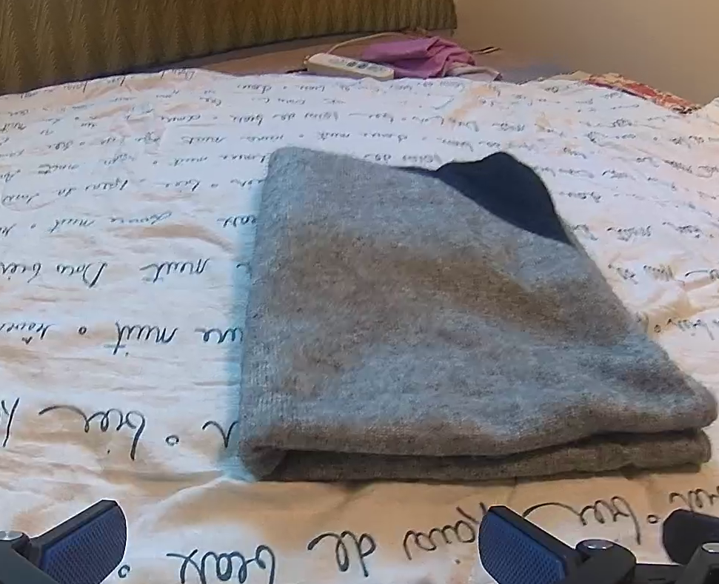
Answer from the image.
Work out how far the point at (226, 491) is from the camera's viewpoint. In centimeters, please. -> 18.3
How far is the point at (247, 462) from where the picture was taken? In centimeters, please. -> 18.5
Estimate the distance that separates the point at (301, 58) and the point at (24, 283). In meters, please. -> 1.053
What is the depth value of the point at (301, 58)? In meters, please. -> 1.194
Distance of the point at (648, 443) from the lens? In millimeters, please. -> 204
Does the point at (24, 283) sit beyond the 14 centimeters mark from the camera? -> yes
